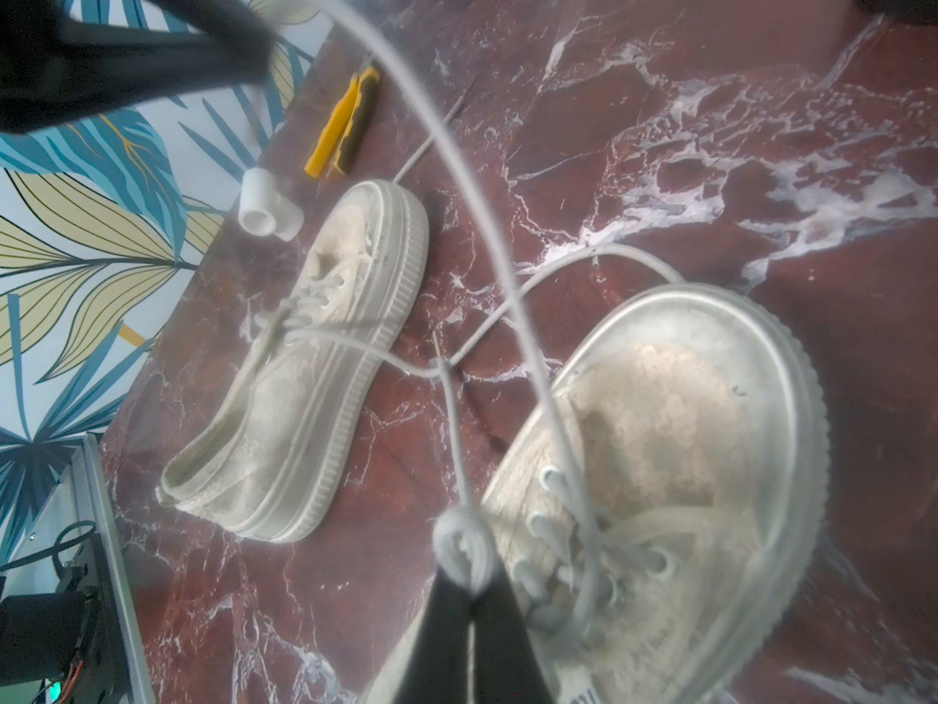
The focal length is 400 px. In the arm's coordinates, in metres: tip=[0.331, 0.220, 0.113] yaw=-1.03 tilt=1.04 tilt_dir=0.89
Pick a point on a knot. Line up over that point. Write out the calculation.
Knot: pixel (466, 555)
Going straight down, the gripper lands at: (534, 571)
Error right in the picture ≈ 0.002 m
Error up in the picture ≈ 0.003 m
Picture right, in the arm's axes = (cos(yaw), sin(yaw)) = (cos(-1.03), sin(-1.03)) = (0.515, -0.857)
Picture up, in the arm's axes = (-sin(yaw), cos(yaw)) = (0.857, 0.515)
Move = error right · picture right + error up · picture up = 0.002 · (0.515, -0.857) + 0.003 · (0.857, 0.515) = (0.004, 0.000) m
Goal = tip + move = (0.331, 0.220) + (0.004, 0.000) = (0.335, 0.220) m
Distance to move = √(0.004² + 0.000²) = 0.004 m
Already lined up (within 0.02 m)? 0.004 < 0.02, so yes
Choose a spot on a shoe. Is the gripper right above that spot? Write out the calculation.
Shoe: pixel (255, 475)
Going straight down, the gripper lands at: (534, 571)
Error right in the picture ≈ -0.174 m
Error up in the picture ≈ 0.045 m
Picture right, in the arm's axes = (cos(yaw), sin(yaw)) = (cos(-1.03), sin(-1.03)) = (0.515, -0.857)
Picture up, in the arm's axes = (-sin(yaw), cos(yaw)) = (0.857, 0.515)
Move = error right · picture right + error up · picture up = -0.174 · (0.515, -0.857) + 0.045 · (0.857, 0.515) = (-0.051, 0.172) m
Goal = tip + move = (0.331, 0.220) + (-0.051, 0.172) = (0.280, 0.392) m
Distance to move = √((-0.051)² + 0.172²) = 0.179 m
Lined up (within 0.02 m)? 0.179 ≥ 0.02, so no
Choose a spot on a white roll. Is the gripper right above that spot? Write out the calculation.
White roll: pixel (271, 213)
Going straight down, the gripper lands at: (534, 571)
Error right in the picture ≈ -0.269 m
Error up in the picture ≈ 0.296 m
Picture right, in the arm's axes = (cos(yaw), sin(yaw)) = (cos(-1.03), sin(-1.03)) = (0.515, -0.857)
Picture up, in the arm's axes = (-sin(yaw), cos(yaw)) = (0.857, 0.515)
Move = error right · picture right + error up · picture up = -0.269 · (0.515, -0.857) + 0.296 · (0.857, 0.515) = (0.115, 0.383) m
Goal = tip + move = (0.331, 0.220) + (0.115, 0.383) = (0.446, 0.603) m
Distance to move = √(0.115² + 0.383²) = 0.400 m
Lined up (within 0.02 m)? 0.400 ≥ 0.02, so no
